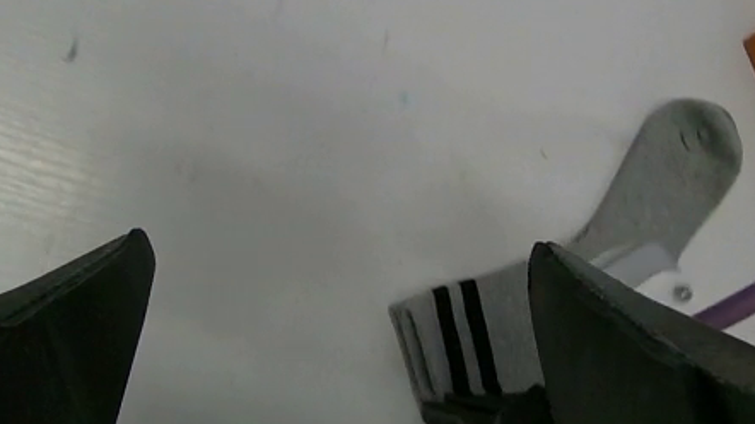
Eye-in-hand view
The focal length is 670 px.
the soft grey knit sock at x=463, y=332 approach depth from fingertips: 90 millimetres
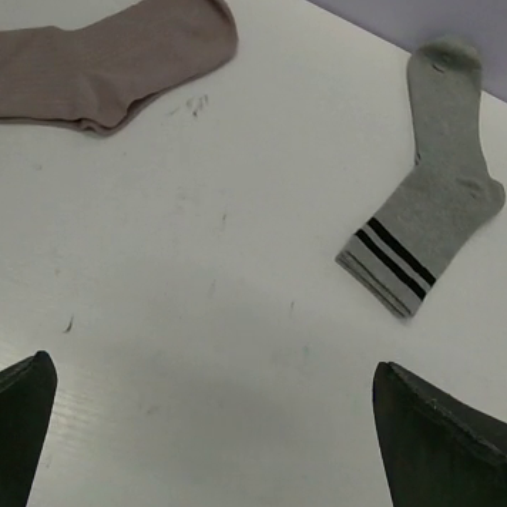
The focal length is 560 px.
the sock at x=450, y=195 approach depth from fingertips: 324 millimetres
